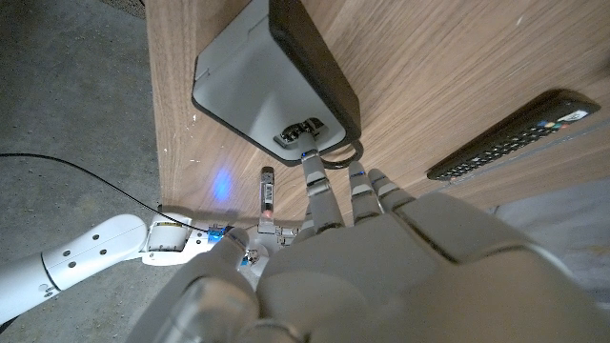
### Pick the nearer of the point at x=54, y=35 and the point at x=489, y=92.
the point at x=489, y=92

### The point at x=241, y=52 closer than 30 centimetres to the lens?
yes

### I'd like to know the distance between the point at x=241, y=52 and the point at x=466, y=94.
roughly 21.2 centimetres

